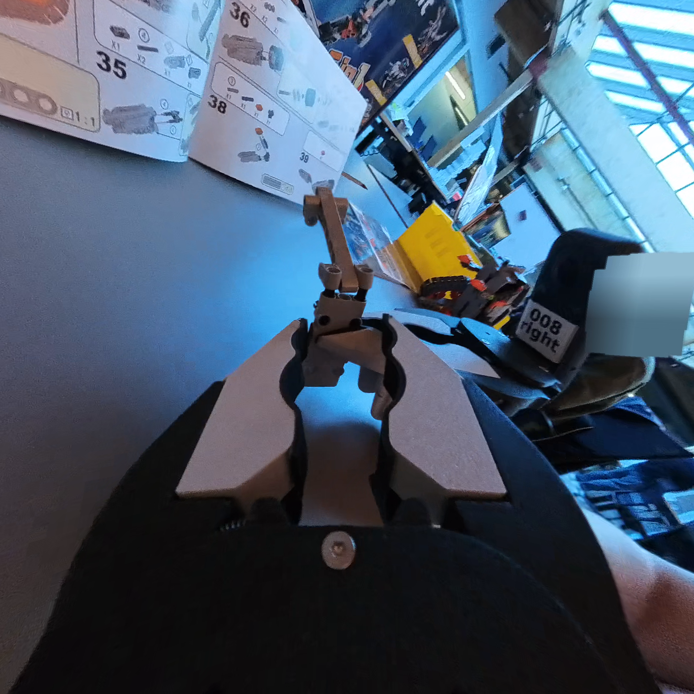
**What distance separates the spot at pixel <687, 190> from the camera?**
4734 mm

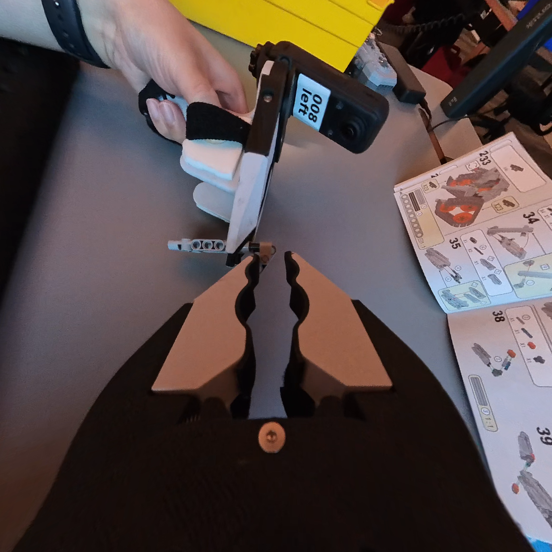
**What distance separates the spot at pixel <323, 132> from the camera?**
218 mm

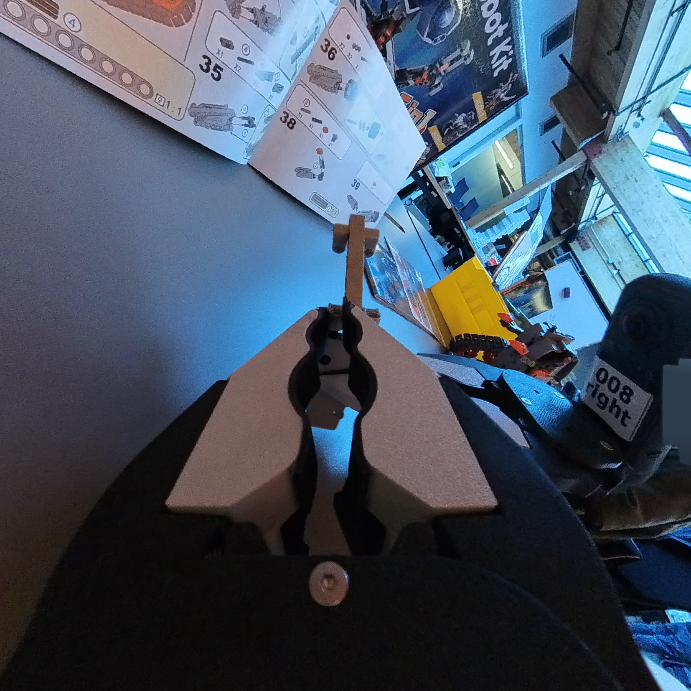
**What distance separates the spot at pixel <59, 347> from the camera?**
105 mm

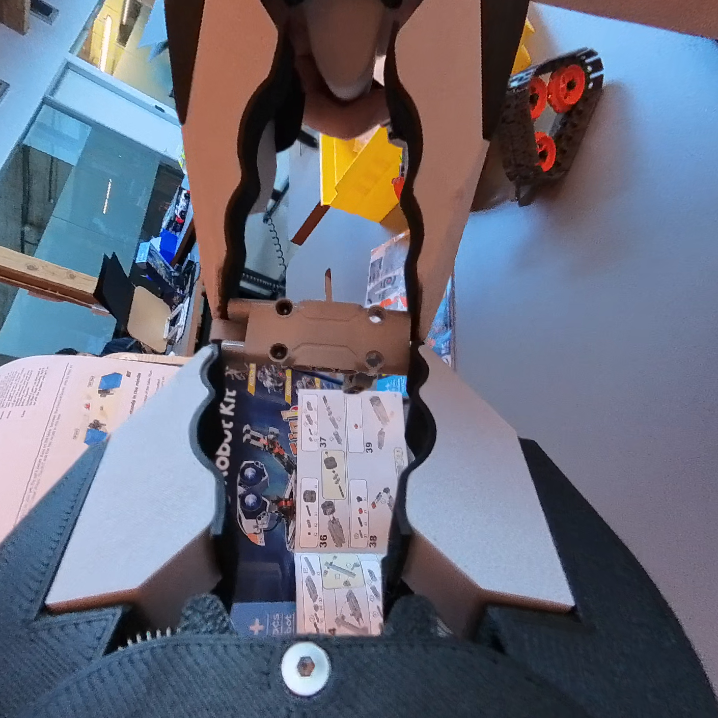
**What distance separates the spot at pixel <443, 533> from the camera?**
71 mm

